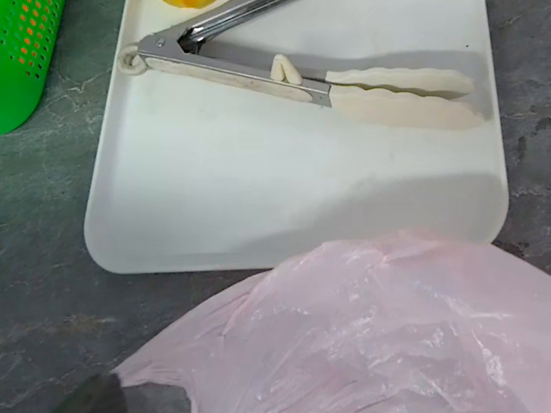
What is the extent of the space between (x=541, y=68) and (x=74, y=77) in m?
0.344

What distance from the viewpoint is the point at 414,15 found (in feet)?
1.091

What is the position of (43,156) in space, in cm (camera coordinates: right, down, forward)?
(-16.8, -3.9, 41.4)

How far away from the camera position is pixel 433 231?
0.298 meters

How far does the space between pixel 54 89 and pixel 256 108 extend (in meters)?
0.174

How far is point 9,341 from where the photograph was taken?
38.6 centimetres

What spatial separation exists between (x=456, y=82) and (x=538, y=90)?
0.059 meters

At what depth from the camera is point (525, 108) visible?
29.9cm

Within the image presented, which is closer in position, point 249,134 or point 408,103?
point 408,103

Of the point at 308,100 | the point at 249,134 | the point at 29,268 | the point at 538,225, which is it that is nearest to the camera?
the point at 538,225

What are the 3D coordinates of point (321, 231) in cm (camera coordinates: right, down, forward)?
(3.0, 1.2, 32.4)

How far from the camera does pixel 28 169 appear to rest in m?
0.417

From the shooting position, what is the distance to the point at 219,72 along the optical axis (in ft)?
1.102

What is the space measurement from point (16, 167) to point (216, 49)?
17.3cm

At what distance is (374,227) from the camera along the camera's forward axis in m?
0.312

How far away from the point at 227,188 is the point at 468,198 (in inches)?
6.02

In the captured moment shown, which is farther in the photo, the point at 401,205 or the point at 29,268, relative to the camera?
the point at 29,268

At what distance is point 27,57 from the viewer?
1.285ft

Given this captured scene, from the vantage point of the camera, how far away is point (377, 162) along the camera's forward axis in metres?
0.321

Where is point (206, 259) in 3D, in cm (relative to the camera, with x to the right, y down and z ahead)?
(-4.0, 2.8, 34.7)

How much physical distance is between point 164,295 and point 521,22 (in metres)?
0.281

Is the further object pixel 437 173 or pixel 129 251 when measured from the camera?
pixel 129 251

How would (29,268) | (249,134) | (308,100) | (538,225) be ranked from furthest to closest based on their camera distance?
1. (29,268)
2. (249,134)
3. (308,100)
4. (538,225)
